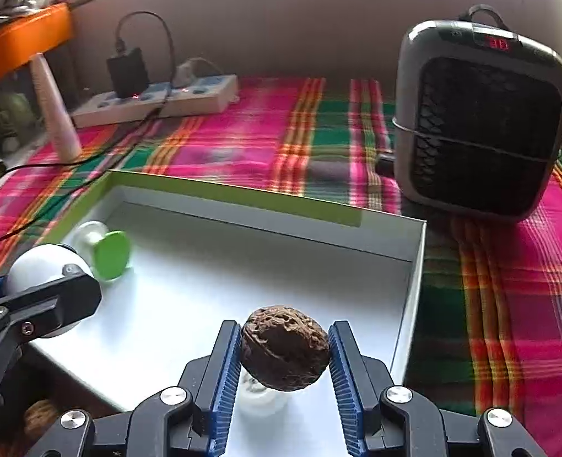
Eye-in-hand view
Prompt: Which of these is closer to the viewer: the spot at pixel 358,4 or the spot at pixel 414,111?
Response: spot at pixel 414,111

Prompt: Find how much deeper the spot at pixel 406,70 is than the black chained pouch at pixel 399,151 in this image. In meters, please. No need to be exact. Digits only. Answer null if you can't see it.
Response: null

Prompt: Where in the image can you see a brown wrinkled walnut? Answer null if you can't see it.
Response: 284,347

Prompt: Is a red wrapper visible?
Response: No

Prompt: Compare the depth of the spot at pixel 5,133 and the spot at pixel 49,292. Which is farther?
Response: spot at pixel 5,133

